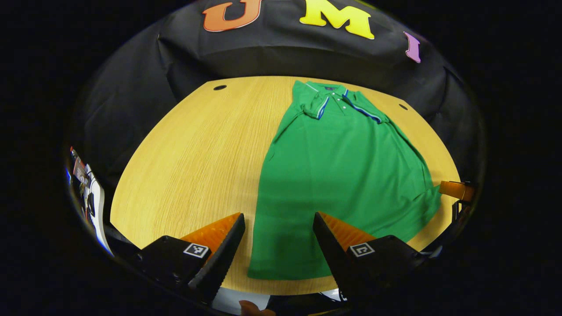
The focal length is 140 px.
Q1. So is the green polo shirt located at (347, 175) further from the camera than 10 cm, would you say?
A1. yes

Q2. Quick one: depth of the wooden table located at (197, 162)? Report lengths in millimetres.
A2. 218 mm

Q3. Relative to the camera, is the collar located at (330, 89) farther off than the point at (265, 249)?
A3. yes

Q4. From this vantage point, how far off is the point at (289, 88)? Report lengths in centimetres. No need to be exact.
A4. 42 cm

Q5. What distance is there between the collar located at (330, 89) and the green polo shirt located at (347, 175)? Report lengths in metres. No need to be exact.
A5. 0.39 m

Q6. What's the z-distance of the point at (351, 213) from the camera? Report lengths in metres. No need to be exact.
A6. 0.16 m

